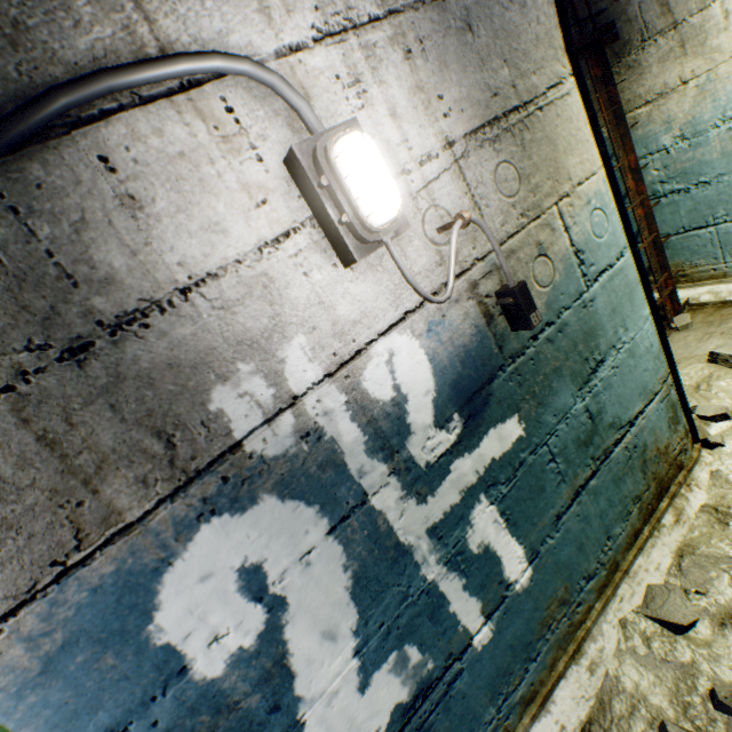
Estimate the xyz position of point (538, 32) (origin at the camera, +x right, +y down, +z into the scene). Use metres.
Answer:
(0.56, -1.09, 1.20)

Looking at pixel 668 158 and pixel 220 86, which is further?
pixel 668 158

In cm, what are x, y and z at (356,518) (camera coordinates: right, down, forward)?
(-3, 40, 97)

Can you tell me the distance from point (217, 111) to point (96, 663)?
1144 mm

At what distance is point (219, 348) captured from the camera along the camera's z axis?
0.80m

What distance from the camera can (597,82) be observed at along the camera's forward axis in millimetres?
2438

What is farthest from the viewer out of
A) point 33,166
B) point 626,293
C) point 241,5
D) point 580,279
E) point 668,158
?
point 668,158

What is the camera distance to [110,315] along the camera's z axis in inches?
27.9

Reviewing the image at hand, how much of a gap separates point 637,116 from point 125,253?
3.51 metres

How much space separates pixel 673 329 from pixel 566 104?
2419 mm

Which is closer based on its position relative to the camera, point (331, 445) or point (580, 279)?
point (331, 445)

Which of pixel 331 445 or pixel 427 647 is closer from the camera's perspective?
pixel 331 445

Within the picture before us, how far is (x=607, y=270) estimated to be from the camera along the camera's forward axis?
4.68ft

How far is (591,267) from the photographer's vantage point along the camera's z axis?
4.53 ft

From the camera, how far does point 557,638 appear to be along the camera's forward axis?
4.49ft

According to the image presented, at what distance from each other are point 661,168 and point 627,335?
2.15 metres

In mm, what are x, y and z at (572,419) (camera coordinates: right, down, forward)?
(768, 198, 1361)

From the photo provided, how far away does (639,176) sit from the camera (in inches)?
102

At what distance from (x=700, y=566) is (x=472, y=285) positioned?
4.94ft

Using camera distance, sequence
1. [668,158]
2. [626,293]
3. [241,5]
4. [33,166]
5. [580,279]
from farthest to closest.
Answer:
[668,158]
[626,293]
[580,279]
[241,5]
[33,166]

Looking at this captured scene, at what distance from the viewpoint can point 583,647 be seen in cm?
140

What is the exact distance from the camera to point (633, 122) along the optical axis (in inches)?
106

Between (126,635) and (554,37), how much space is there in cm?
207
